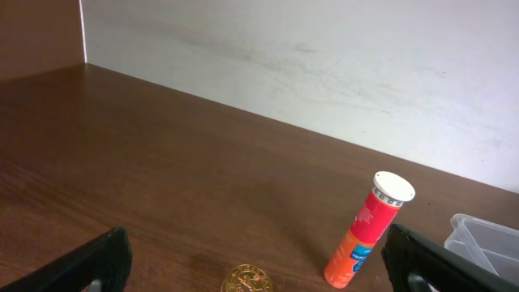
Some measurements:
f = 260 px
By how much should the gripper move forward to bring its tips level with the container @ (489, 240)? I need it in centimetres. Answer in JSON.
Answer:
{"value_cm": 13.4}
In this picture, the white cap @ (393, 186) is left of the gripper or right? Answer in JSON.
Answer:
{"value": "right"}
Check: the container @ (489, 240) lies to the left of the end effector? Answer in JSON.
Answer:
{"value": false}
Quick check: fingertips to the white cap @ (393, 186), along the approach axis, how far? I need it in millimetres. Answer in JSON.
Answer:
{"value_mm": 107}
